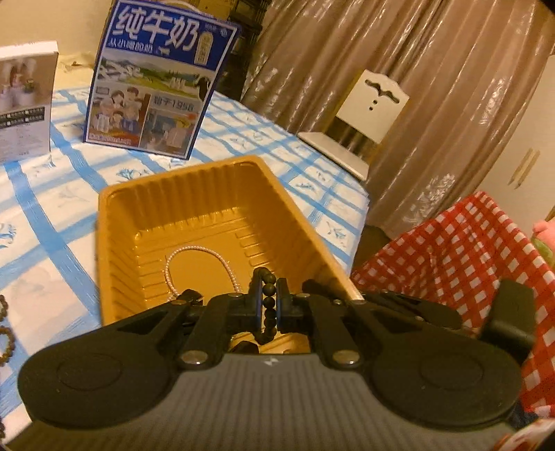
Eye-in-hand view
Depth reading at the surface at (420, 173)?
Options: 1488 millimeters | 744 millimeters | 372 millimeters | 186 millimeters
1488 millimeters
How far away does the surface at (69, 331) sit from the point where this was shot?
Options: 126 millimeters | 176 millimeters
176 millimeters
What's the extra depth of the surface at (264, 96) beyond the surface at (379, 10)?
Options: 378 millimeters | 227 millimeters | 630 millimeters
630 millimeters
